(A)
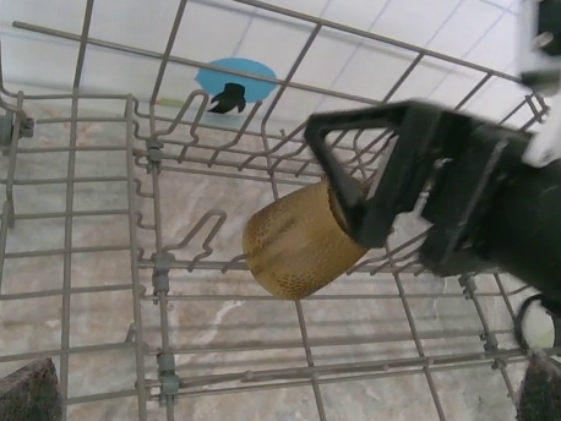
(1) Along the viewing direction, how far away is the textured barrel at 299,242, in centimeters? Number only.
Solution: 30.8
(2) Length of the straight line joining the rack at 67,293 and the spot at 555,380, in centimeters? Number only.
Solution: 30.8
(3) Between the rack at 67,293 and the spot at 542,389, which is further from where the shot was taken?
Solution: rack at 67,293
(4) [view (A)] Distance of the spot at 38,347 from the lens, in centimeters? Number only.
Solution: 32.0
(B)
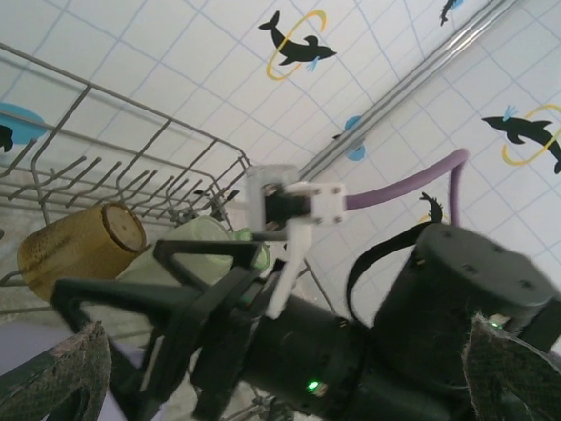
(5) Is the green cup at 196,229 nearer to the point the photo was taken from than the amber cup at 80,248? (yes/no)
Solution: No
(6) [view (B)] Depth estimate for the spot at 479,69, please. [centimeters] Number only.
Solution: 79.5
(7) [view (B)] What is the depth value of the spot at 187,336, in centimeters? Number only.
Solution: 15.2
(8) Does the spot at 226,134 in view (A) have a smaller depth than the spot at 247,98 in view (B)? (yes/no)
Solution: Yes
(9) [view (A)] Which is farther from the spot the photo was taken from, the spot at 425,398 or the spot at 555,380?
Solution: spot at 425,398
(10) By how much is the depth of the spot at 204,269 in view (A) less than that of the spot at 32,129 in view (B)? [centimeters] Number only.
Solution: 7.3
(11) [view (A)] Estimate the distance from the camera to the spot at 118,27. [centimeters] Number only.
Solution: 43.7
